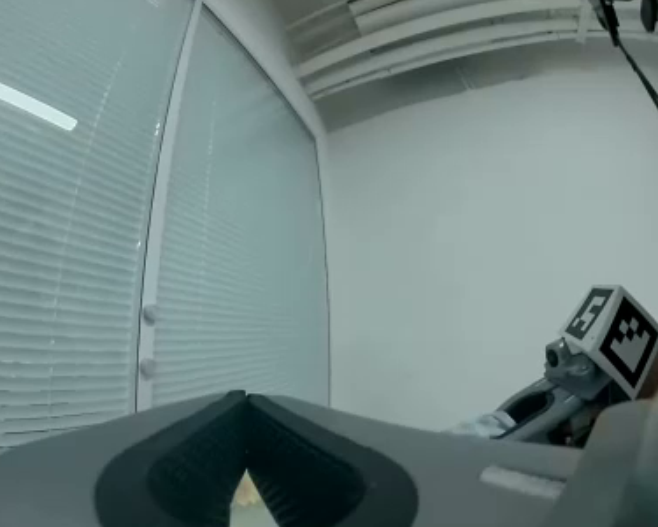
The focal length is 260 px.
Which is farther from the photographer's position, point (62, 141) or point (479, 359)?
point (479, 359)

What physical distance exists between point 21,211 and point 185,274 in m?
0.37

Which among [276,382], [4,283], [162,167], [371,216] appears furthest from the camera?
[371,216]

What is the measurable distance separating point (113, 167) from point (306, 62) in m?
1.70

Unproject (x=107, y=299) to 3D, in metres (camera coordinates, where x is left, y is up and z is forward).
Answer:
(0.395, -0.068, 0.367)

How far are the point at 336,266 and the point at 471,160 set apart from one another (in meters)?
1.11

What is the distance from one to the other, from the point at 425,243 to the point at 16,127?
1.77 m

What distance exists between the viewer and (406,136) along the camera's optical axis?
6.065 ft

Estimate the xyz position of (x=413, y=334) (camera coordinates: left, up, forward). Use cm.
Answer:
(-47.7, -38.7, 149.4)

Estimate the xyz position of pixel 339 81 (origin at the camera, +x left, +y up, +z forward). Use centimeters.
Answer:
(-14.0, 128.2, 172.7)

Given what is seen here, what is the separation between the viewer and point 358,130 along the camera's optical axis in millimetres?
1978

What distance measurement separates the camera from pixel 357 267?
1674mm

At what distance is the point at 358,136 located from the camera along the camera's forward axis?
1.97m

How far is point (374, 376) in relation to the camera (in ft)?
4.83

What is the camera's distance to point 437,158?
173.5 cm

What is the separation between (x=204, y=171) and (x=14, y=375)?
662mm

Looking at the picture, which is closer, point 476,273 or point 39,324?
point 39,324

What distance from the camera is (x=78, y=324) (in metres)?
0.30

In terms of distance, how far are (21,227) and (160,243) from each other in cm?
27.6

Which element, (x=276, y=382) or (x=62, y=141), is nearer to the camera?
(x=62, y=141)

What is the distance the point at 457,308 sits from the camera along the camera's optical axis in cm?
147.7

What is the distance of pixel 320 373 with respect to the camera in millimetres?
1293

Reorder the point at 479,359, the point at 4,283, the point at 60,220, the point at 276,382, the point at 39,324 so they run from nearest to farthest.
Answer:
the point at 4,283, the point at 39,324, the point at 60,220, the point at 276,382, the point at 479,359
